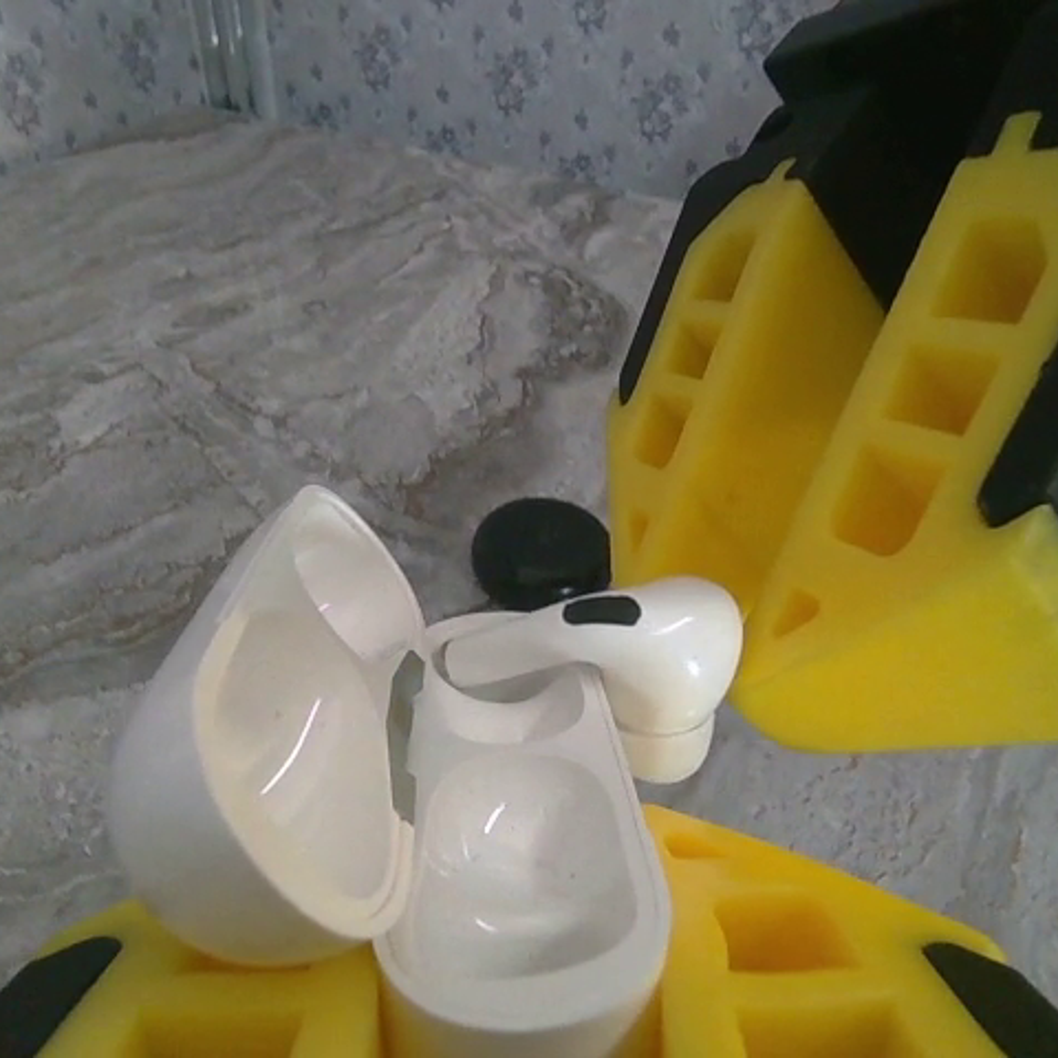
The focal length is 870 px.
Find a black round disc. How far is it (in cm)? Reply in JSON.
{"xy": [536, 549], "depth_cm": 29.4}
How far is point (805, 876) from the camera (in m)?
0.070
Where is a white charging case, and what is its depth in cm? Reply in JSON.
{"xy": [298, 821], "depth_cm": 6.0}
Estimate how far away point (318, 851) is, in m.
0.059
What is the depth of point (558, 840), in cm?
6.6
